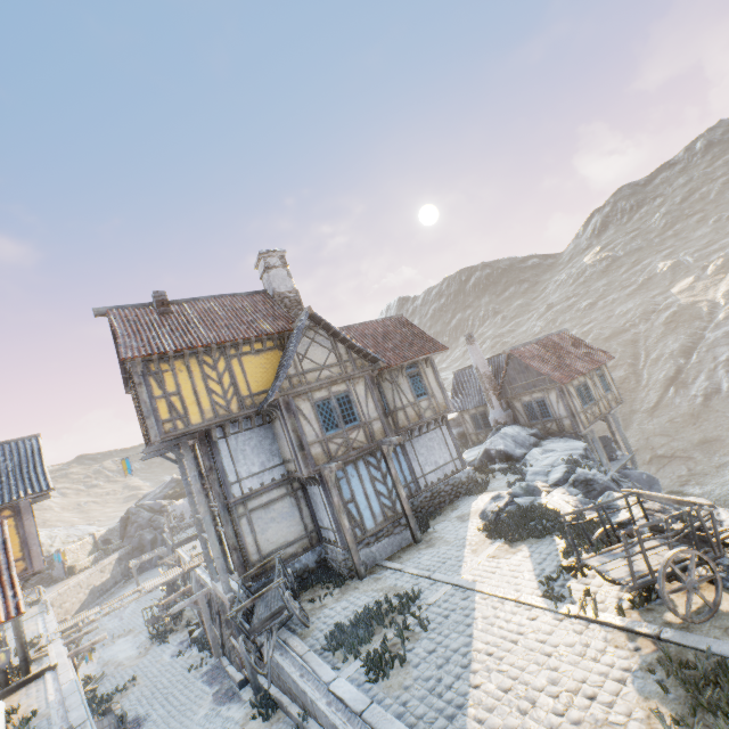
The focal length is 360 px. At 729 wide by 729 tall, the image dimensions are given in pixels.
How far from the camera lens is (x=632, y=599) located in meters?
7.07

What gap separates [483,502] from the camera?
15.8 m

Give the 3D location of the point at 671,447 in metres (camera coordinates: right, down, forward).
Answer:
(28.45, 7.65, 33.78)

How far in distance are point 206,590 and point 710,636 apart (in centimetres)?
1876

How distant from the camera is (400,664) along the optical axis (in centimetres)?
784

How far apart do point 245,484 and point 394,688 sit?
8.85 metres

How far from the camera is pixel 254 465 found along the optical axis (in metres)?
14.6

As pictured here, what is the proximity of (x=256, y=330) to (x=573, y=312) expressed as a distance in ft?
250

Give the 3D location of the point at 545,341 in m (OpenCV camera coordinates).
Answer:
(12.59, -1.63, 25.42)

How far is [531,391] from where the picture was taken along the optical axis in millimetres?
22906

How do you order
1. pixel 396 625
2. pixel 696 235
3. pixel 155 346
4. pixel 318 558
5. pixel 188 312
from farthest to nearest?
pixel 696 235 → pixel 188 312 → pixel 318 558 → pixel 155 346 → pixel 396 625

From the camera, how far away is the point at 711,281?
53.1m

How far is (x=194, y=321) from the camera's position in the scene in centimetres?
1533

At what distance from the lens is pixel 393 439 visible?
44.7 feet

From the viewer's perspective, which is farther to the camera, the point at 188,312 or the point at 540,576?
the point at 188,312

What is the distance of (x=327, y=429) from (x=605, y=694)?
1016 centimetres

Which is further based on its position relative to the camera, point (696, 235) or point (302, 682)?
point (696, 235)

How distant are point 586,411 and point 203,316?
21.8m

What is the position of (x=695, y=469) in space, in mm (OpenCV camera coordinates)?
(27461, 8744, 30250)

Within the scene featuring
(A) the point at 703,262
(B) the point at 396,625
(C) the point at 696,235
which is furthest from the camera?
(C) the point at 696,235

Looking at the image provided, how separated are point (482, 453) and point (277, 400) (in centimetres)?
1355

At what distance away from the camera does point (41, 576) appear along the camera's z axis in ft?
124

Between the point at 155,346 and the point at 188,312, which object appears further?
the point at 188,312
